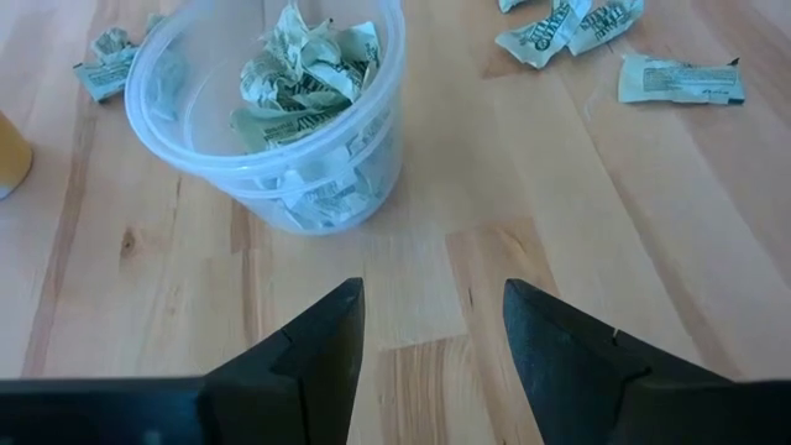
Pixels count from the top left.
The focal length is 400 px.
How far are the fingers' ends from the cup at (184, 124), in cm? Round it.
12
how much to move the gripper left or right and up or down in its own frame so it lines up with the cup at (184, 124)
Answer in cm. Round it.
left by 10 / up by 4
